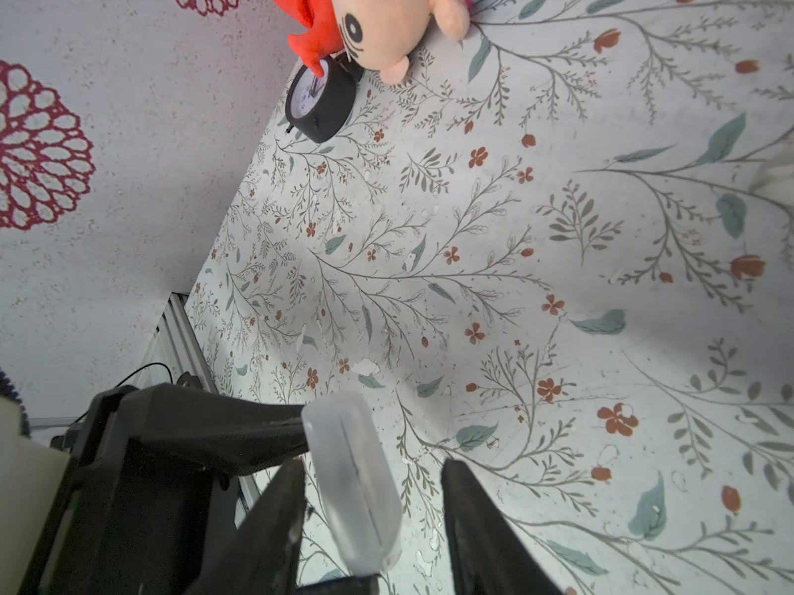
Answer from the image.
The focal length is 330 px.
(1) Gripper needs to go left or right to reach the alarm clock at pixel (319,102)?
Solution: Left.
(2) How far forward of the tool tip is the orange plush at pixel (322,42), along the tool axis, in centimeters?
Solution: Around 38.5 centimeters.
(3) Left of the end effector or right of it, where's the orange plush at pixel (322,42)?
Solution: Left.
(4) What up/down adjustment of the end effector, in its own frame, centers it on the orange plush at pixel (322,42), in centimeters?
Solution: 15.4 centimeters up.
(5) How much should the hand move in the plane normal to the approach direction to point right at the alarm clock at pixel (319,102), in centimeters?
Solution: 6.5 centimeters left, then 9.8 centimeters up.
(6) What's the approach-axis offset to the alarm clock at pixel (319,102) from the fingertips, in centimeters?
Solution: Around 36.7 centimeters.
